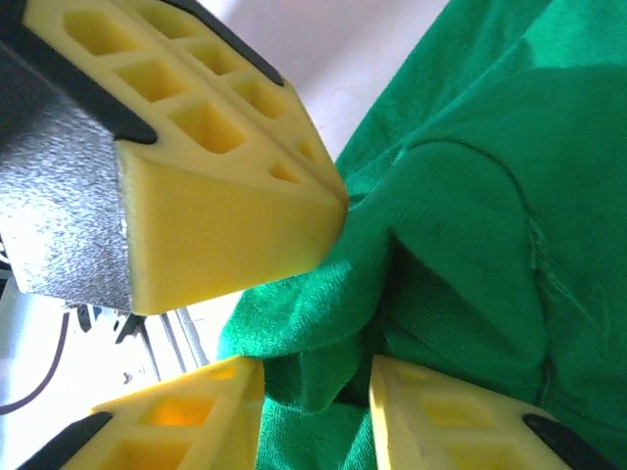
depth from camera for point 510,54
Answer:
approximately 12.2 centimeters
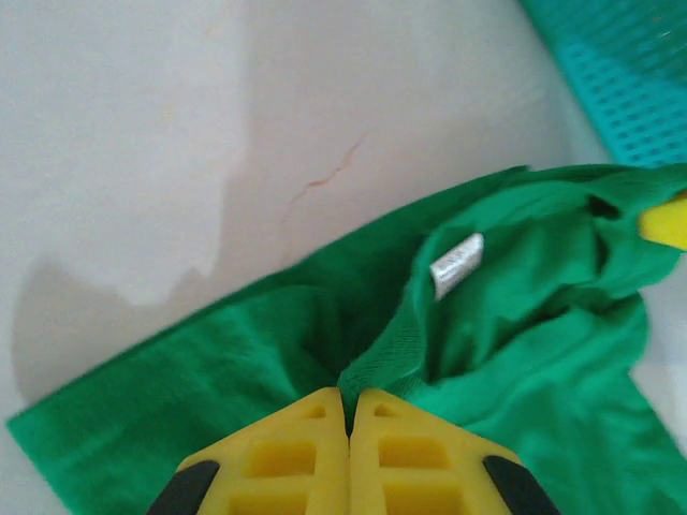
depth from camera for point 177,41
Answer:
approximately 18.2 centimeters
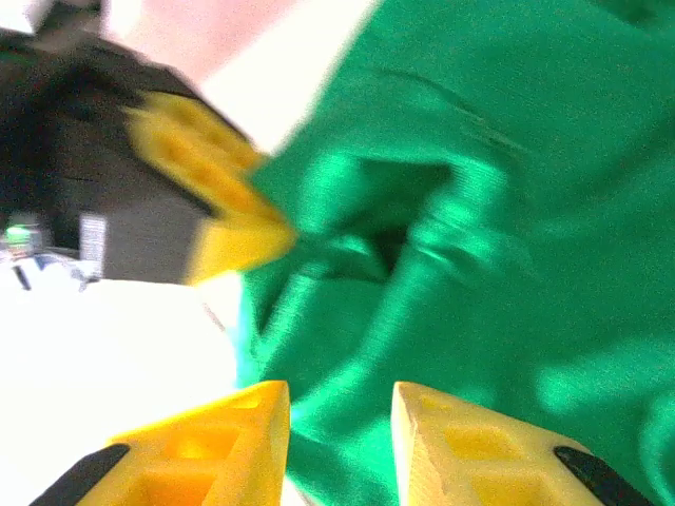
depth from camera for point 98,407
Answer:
approximately 30.9 centimeters
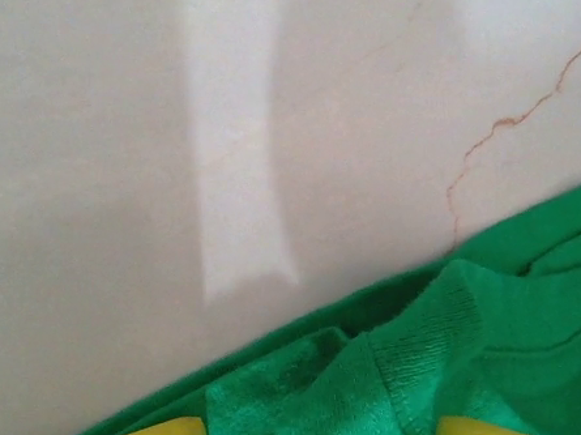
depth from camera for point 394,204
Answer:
approximately 11.6 centimeters
